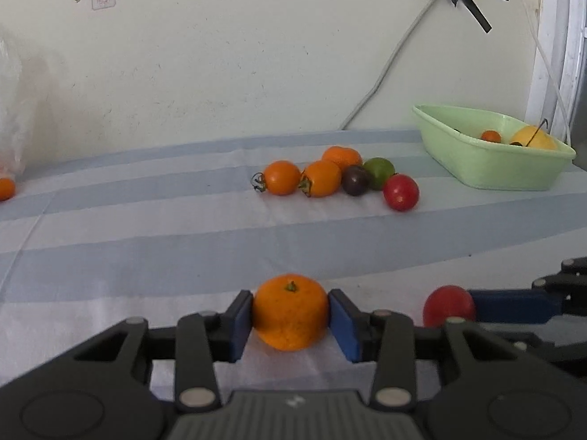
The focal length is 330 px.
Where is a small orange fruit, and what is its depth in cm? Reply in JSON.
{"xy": [280, 178], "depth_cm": 26.6}
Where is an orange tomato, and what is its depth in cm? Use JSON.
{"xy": [344, 157], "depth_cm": 28.7}
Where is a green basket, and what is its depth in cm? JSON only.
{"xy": [451, 131], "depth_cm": 28.2}
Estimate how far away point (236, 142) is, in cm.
41.4
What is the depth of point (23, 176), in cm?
34.2
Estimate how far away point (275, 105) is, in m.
0.438
